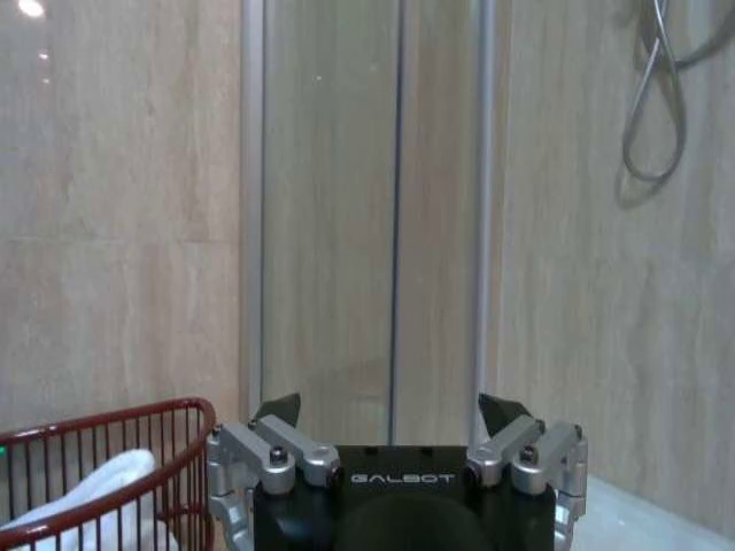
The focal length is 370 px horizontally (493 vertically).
[request] Range to the spot at pixel <60, 518>, in m? Just the number.
[reply] 0.389
[request] Range to the spot at pixel <436, 183>, in m? Just the number.
[reply] 1.012
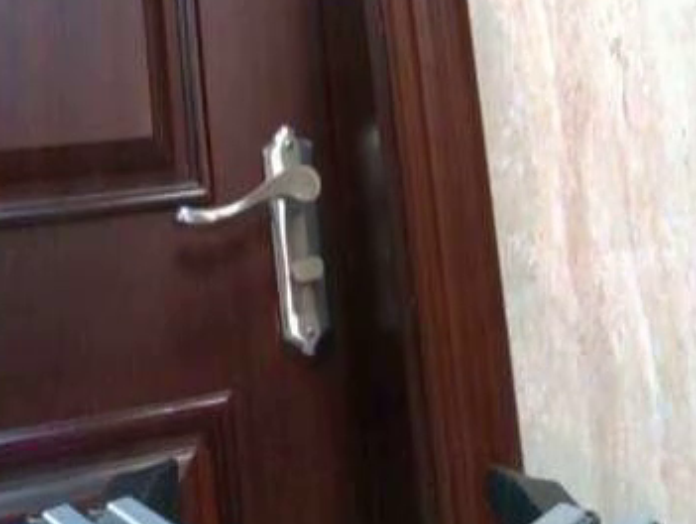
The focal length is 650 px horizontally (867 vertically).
[request] Range to the spot at pixel <155, 262>, in m? Just the number.
[reply] 0.513
[request] Range to the spot at pixel <52, 80>, in m? Just the number.
[reply] 0.506
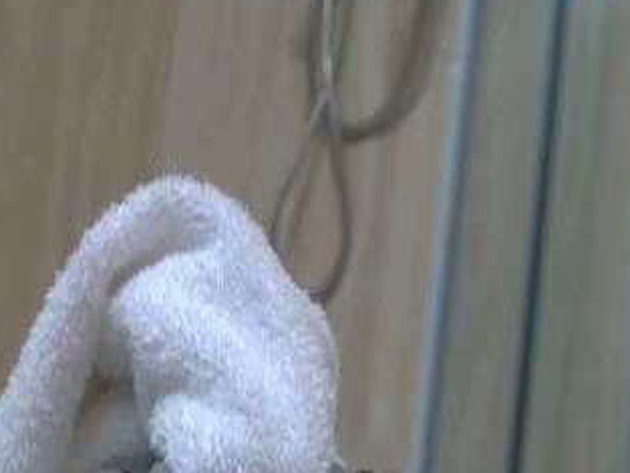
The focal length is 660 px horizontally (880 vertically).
[request] Range to the spot at pixel <33, 260>, in m? Just the number.
[reply] 1.042
[request] Range to the spot at pixel <476, 373>, in m? Just the number.
[reply] 0.873
